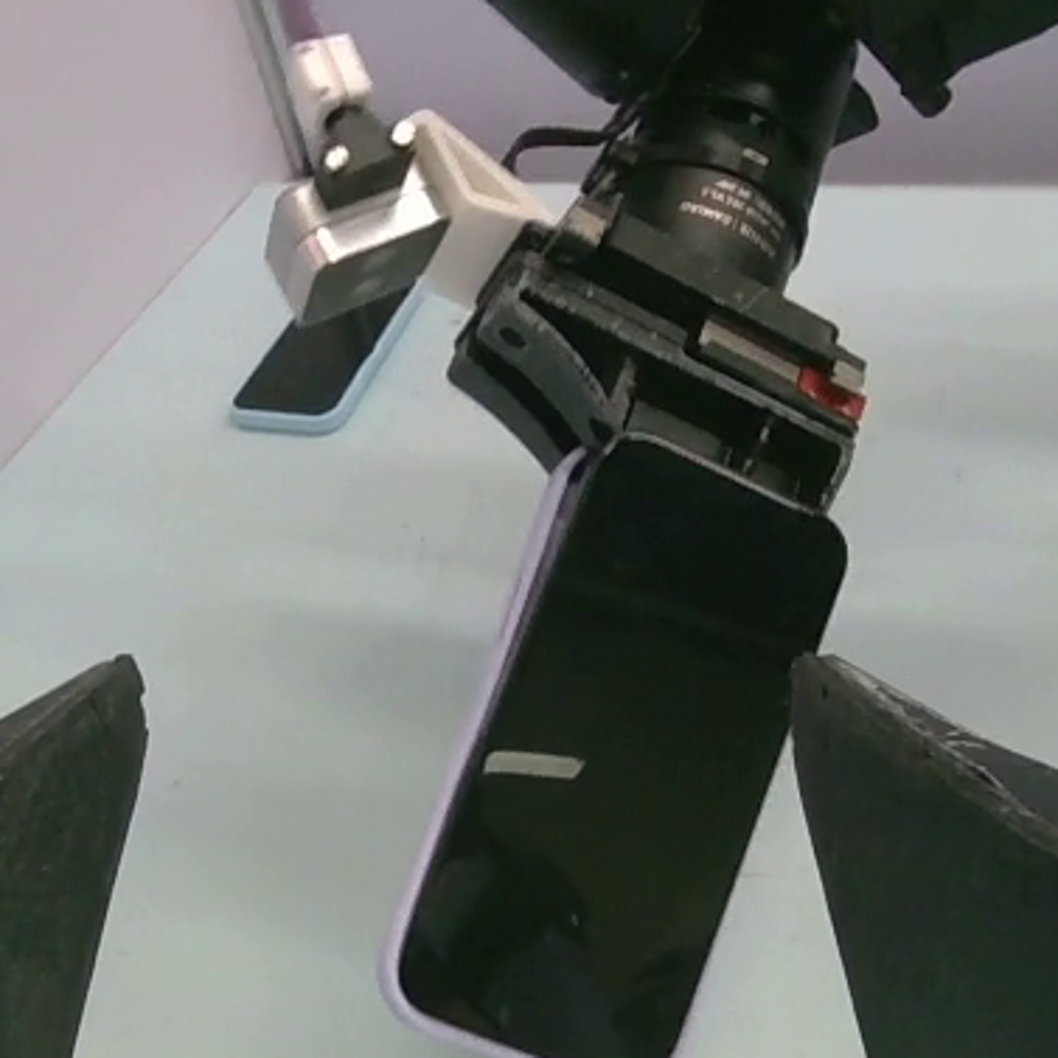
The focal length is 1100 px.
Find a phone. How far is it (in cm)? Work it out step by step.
Pixel: (568, 896)
Edges: (477, 713), (758, 812)
Apparent span = √((758 - 477)² + (812 - 713)²) = 298 px
Physical span ≈ 7.1 cm
Depth = focal length × physical span / apparent span = 1100 × 7.1 / 298 = 26.2 cm
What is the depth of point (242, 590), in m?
0.563
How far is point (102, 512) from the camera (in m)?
0.630
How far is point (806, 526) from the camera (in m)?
0.273
